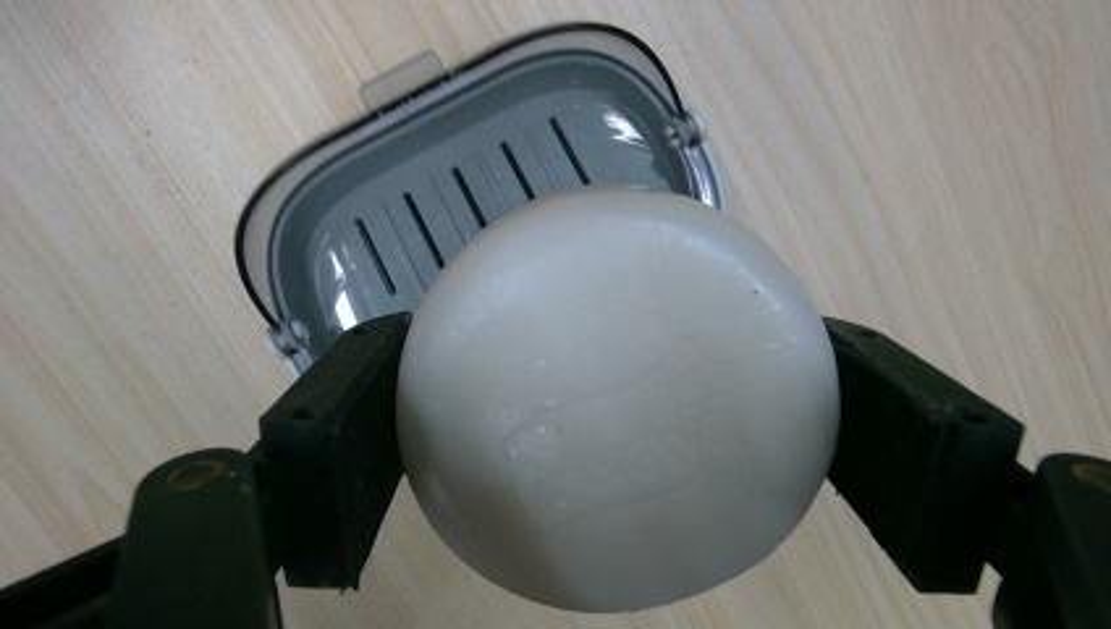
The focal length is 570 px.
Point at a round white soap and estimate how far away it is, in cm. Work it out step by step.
Location: (619, 402)
Opposite edges: (399, 399), (837, 399)
Apparent size = 837 - 399 = 438 px
Real size ≈ 6.3 cm
Depth = focal length × real size / apparent size = 570 × 6.3 / 438 = 8.2 cm
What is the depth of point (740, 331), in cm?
7.6
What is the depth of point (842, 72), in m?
0.204
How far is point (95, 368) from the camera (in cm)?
19.9
